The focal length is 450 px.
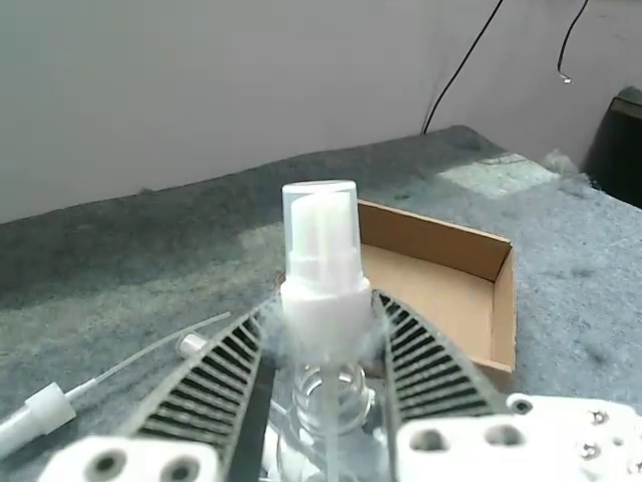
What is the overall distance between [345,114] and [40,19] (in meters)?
0.34

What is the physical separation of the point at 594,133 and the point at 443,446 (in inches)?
46.62

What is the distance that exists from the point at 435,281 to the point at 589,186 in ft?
1.06

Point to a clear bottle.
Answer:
(326, 387)

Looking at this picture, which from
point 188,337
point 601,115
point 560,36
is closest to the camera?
point 188,337

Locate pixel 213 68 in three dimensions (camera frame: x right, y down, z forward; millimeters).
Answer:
(-108, -172, 453)

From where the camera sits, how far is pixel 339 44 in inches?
20.67

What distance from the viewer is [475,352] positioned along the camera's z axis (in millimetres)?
334

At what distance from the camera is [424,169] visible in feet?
1.96

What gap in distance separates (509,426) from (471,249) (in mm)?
333

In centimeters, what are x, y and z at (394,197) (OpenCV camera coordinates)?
(8.6, -5.2, 52.7)

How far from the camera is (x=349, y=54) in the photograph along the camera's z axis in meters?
0.54

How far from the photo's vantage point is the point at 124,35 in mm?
393

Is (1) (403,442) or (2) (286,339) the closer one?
(1) (403,442)

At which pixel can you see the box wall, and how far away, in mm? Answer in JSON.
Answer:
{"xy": [441, 241], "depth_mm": 406}

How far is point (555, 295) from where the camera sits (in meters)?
0.40

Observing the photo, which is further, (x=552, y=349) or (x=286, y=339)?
(x=552, y=349)

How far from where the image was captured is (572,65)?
84.5 centimetres

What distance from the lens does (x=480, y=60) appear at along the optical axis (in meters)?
0.69
